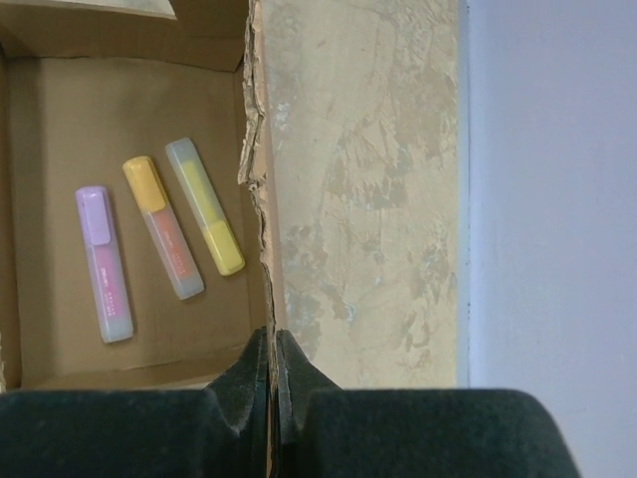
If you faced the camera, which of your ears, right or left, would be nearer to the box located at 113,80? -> right
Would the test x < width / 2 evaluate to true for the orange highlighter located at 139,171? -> yes
